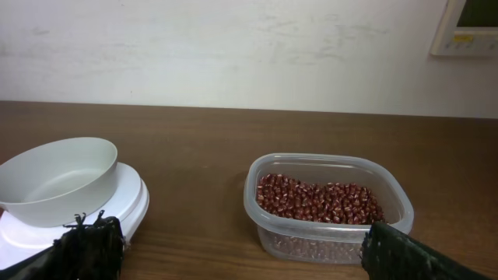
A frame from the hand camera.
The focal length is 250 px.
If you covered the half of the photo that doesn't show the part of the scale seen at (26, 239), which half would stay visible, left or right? left
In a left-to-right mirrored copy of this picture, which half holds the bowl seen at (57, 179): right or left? right
